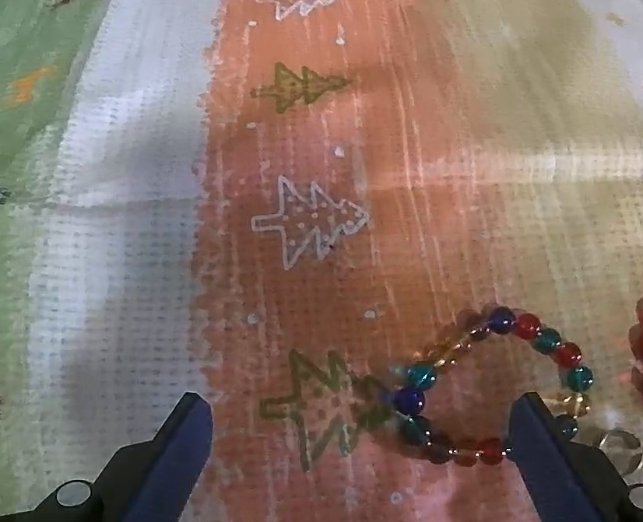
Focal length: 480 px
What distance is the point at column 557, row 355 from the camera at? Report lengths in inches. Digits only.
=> 5.9
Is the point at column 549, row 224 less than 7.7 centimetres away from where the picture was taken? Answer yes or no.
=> no
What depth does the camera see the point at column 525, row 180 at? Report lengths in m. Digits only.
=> 0.179
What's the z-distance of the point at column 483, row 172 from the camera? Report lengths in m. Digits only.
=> 0.180
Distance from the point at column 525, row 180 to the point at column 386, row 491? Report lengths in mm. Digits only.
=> 129
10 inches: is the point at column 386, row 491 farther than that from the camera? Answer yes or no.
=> no
